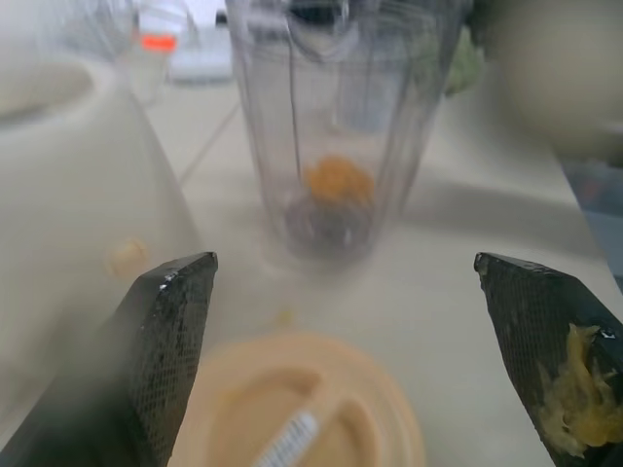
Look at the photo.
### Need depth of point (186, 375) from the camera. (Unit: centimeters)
It's about 7.4 cm away.

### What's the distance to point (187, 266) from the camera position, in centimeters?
Looks like 8.1 cm.

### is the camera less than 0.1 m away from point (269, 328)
no

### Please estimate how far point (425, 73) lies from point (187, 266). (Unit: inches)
Close to 5.9 in.

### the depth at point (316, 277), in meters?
About 0.278 m.

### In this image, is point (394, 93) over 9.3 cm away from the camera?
yes

